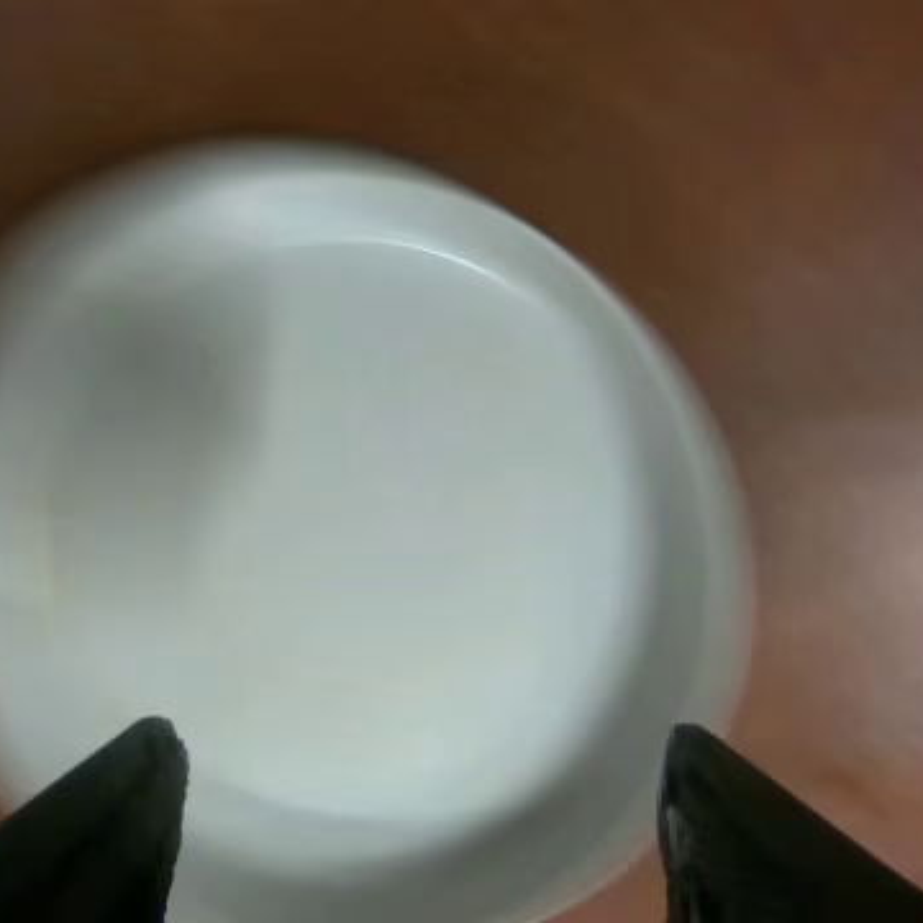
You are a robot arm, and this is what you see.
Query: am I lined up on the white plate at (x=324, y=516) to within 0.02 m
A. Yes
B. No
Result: B
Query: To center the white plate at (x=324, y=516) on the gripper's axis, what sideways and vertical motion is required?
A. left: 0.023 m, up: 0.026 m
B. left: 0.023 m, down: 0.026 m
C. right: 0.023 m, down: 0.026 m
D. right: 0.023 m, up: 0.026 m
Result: B
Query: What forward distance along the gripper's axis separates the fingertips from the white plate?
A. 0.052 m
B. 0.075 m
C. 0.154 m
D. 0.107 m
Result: D
